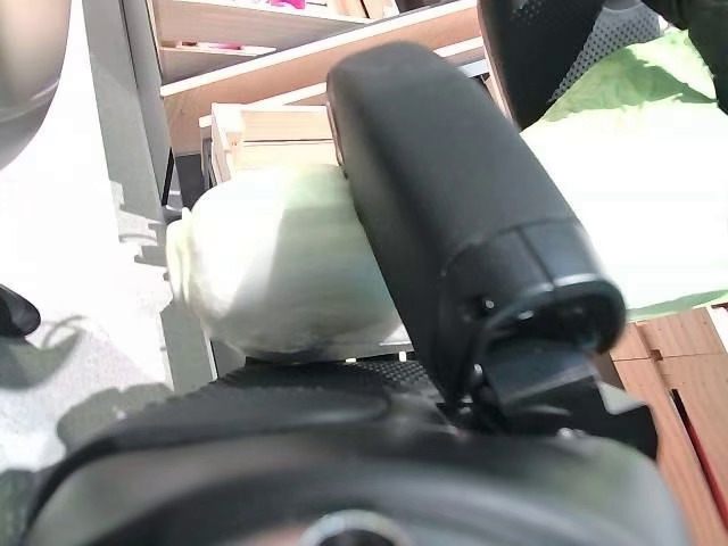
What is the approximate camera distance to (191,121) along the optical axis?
49.5 cm

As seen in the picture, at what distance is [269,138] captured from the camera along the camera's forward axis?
18.67 inches

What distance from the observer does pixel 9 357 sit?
0.533 metres

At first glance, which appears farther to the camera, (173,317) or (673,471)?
(173,317)

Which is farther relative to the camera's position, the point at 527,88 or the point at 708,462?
the point at 708,462

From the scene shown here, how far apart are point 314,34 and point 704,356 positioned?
64.5 cm

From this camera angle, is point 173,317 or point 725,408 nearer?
point 725,408

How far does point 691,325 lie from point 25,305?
2.975ft

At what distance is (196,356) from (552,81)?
30.70 inches

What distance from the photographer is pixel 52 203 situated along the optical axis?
2.085ft

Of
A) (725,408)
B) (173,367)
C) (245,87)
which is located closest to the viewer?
(725,408)

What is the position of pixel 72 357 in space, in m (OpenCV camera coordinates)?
(-0.501, 0.155, 0.589)

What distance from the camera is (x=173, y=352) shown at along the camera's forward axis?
0.714 metres

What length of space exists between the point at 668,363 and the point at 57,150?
1.037 meters

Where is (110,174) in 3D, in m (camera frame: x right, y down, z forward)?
(-0.531, -0.197, 0.723)

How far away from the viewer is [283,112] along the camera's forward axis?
1.457 ft

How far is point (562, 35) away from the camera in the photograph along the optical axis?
0.186m

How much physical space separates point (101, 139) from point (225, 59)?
425 mm

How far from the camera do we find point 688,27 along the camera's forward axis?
13.9 centimetres

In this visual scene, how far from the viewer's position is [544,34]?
0.186 meters

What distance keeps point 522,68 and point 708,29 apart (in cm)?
8.1

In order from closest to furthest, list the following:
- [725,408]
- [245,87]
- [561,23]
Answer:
[561,23] → [725,408] → [245,87]

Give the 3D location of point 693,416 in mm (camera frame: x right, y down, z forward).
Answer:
(358, 162, 370)
